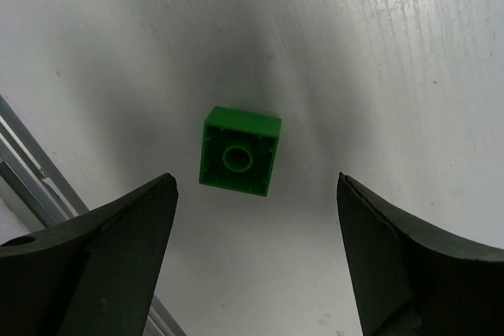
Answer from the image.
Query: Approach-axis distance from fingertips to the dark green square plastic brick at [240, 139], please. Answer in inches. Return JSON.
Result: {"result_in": 0.5}
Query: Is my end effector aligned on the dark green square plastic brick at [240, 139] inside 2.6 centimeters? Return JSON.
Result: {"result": true}
